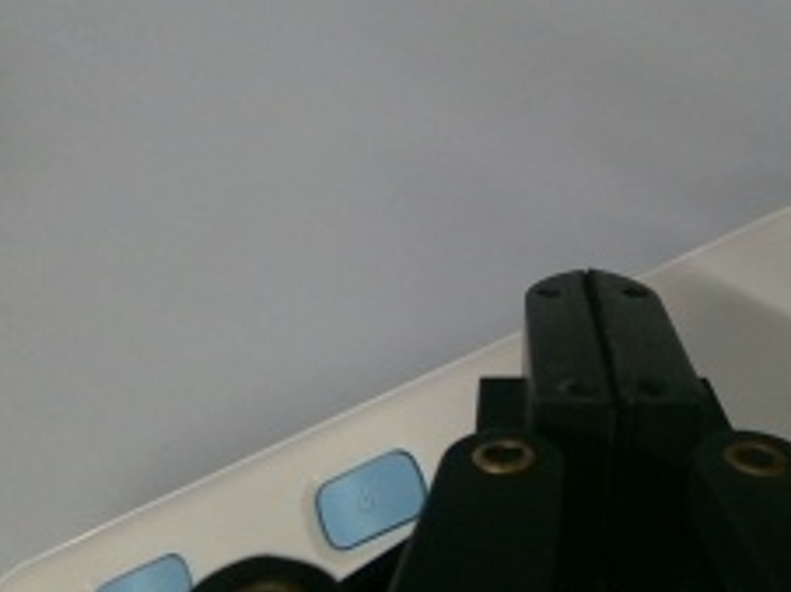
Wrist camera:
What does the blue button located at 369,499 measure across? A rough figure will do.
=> approx. 1 cm
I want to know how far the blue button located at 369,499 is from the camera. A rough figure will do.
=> approx. 12 cm
